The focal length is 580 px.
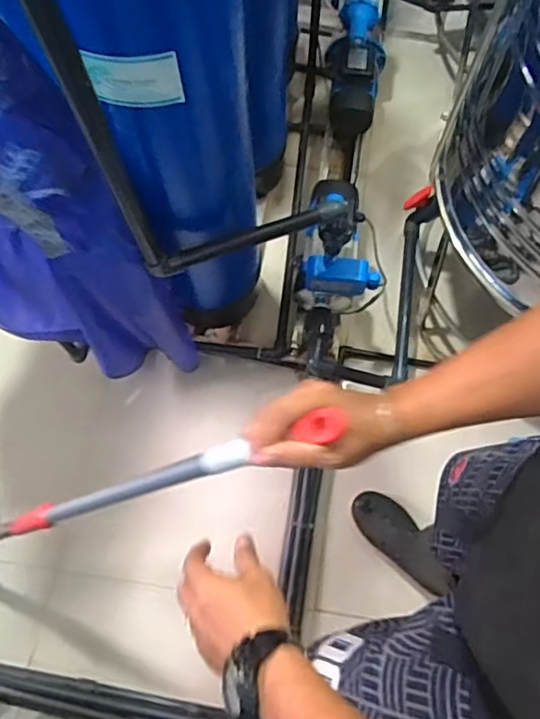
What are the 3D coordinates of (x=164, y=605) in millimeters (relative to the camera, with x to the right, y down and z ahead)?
(-229, 532, 1407)

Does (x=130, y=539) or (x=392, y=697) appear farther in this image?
(x=130, y=539)

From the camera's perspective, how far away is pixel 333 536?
1440 millimetres

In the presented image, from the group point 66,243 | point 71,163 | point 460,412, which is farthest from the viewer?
point 66,243

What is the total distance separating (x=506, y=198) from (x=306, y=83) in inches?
37.22

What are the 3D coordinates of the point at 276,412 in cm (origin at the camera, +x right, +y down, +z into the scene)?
(0.8, 4.4, 53.7)

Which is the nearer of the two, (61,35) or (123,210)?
(61,35)

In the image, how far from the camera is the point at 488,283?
1.21 m

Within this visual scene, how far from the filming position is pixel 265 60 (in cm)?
125.1

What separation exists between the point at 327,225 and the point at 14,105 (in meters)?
0.56

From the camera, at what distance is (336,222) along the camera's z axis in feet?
3.49

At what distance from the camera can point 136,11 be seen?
0.62 m

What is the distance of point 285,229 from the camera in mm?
1027

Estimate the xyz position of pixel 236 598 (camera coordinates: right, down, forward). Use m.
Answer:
(-0.027, 0.204, 0.551)

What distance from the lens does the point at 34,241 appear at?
96.3 cm

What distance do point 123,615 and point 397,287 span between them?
99.4 centimetres

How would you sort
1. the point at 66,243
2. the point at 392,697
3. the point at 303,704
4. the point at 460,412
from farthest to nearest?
the point at 66,243 → the point at 392,697 → the point at 460,412 → the point at 303,704

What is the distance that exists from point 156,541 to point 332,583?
1.379 ft

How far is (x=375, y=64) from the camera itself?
5.170ft

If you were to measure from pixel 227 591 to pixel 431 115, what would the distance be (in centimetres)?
161.5

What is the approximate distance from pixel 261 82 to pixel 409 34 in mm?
919

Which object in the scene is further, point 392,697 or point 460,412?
point 392,697

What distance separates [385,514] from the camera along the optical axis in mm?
1404
